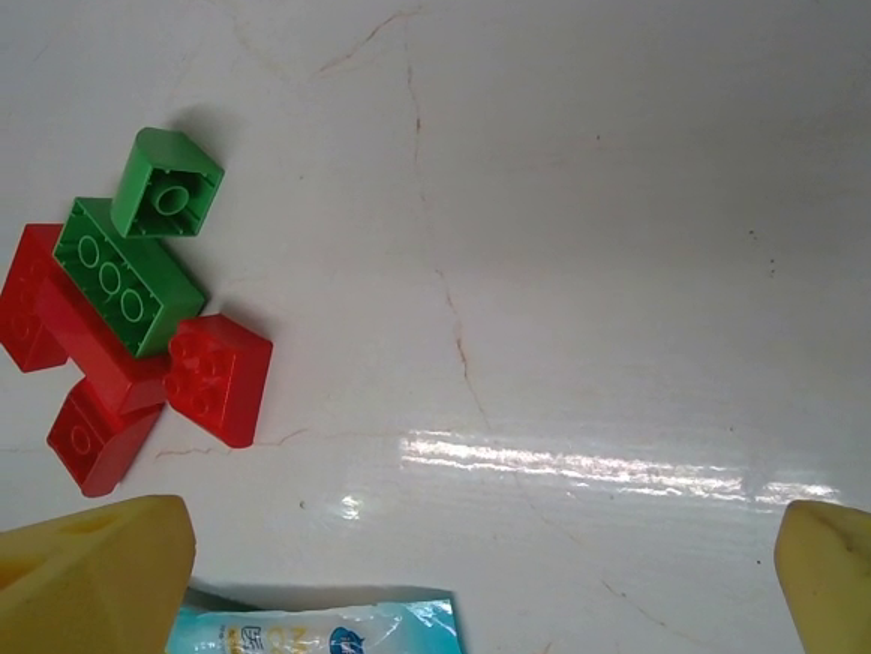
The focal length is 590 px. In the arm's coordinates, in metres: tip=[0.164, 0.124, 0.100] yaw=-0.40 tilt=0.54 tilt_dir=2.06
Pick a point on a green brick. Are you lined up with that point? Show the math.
Green brick: pixel (135, 282)
Where the gripper would land: (610, 393)
Offset right in the image ≈ -0.184 m
Offset up in the image ≈ 0.027 m
Image right, in the arm's axes = (cos(yaw), sin(yaw)) = (cos(-0.40), sin(-0.40)) = (0.921, -0.389)
Image up, in the arm's axes = (-sin(yaw), cos(yaw)) = (0.389, 0.921)
Move = offset right * image right + offset up * image up = -0.184 * (0.921, -0.389) + 0.027 * (0.389, 0.921) = (-0.159, 0.096) m
New position = tip + move = (0.164, 0.124) + (-0.159, 0.096) = (0.005, 0.220) m
Length of the move = sqrt((-0.159)^2 + 0.096^2) = 0.186 m
Lined up (within 0.02 m)? 0.186 >= 0.02, so no
